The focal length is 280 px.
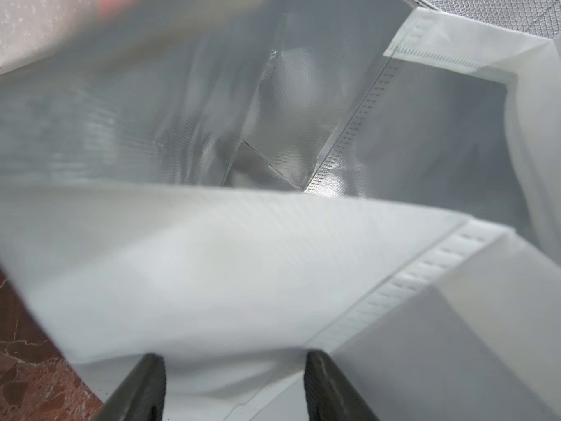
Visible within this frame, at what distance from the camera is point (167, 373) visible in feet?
0.289

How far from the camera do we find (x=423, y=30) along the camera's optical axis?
17.0cm

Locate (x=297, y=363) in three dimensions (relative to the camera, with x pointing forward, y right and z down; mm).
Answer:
(92, 5, 47)

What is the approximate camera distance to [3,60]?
331 millimetres

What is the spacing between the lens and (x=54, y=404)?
0.184 m

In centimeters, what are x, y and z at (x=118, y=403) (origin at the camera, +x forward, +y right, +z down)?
(6.3, -4.1, 4.6)

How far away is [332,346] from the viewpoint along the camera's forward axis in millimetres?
86

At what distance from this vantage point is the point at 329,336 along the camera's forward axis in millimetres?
84

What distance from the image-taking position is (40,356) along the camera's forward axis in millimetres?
193

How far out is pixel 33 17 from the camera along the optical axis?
1.137 feet

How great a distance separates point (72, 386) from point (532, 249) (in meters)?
0.280

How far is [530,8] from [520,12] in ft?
0.035

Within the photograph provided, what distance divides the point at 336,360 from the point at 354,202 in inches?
1.99

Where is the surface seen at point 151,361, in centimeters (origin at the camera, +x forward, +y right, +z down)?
(8.1, -4.1, 4.5)

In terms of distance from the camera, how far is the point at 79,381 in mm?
198
